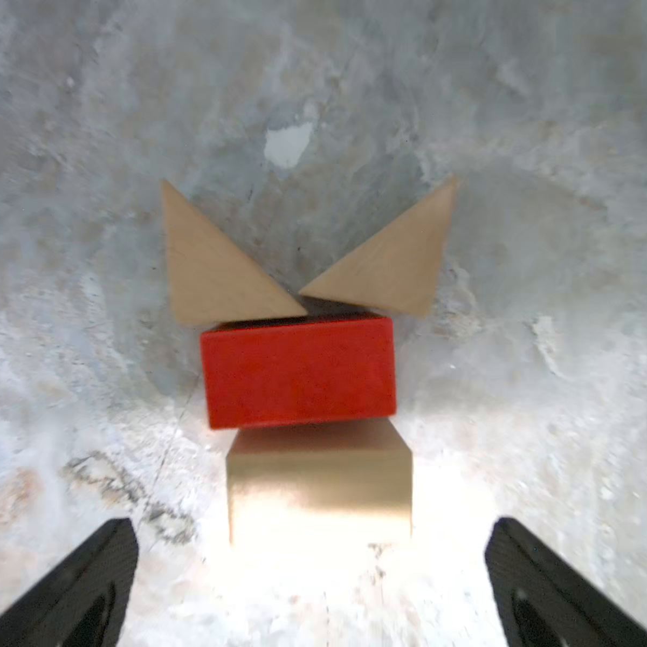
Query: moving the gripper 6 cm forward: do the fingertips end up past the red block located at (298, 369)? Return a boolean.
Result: True
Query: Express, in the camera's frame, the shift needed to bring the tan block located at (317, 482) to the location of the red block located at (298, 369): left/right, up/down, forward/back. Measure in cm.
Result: Left by 0.6 cm, up by 3.4 cm, back by 0.4 cm
